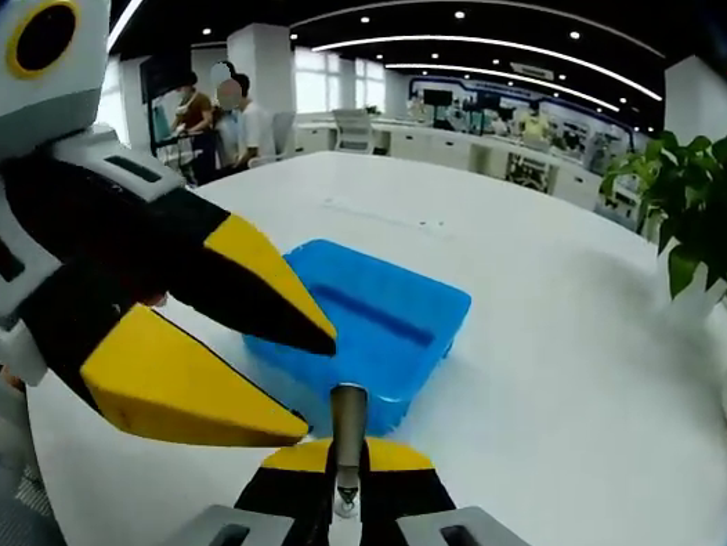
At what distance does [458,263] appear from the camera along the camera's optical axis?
37.7 cm

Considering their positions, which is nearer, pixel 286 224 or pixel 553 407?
pixel 553 407

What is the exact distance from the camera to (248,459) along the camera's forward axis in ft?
0.502

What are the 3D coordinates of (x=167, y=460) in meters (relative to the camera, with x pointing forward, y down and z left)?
(0.138, 0.130, 0.136)

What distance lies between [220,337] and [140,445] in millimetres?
130

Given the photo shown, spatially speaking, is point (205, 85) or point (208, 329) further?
point (205, 85)

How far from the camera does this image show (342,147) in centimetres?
275.3

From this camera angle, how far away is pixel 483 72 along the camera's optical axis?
169.27 inches

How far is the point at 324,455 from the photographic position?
3.12 inches

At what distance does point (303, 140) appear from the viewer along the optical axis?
9.797 feet

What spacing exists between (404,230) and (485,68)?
5837mm

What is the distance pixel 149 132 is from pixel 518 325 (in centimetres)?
207.3

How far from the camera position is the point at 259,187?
68.7cm

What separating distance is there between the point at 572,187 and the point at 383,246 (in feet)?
7.530

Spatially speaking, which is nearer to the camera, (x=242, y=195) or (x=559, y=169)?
(x=242, y=195)

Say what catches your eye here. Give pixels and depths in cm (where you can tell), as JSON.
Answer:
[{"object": "tweezers", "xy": [344, 422]}, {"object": "blue container", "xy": [369, 307], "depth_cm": 28.1}, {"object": "white bench", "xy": [563, 361], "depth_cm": 23.0}]

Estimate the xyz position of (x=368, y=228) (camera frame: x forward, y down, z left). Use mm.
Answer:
(462, -70, -8)

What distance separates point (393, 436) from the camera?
17.7cm
